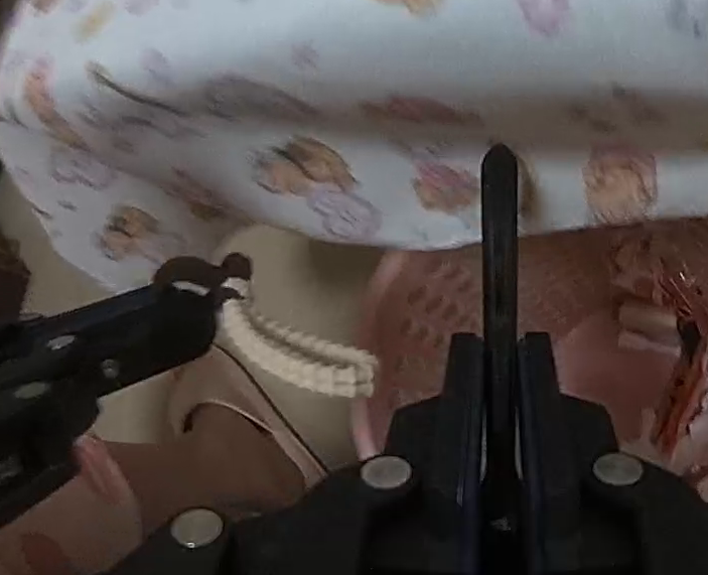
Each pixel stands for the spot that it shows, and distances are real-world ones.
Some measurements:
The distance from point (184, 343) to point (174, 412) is 50.5 cm.
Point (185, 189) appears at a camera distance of 23.5 cm.
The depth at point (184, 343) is 16.1 cm.
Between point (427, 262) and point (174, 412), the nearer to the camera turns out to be point (427, 262).
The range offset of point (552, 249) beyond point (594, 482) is 32.1 cm.
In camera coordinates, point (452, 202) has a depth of 20.6 cm.
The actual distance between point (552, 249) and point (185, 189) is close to 25.5 cm.
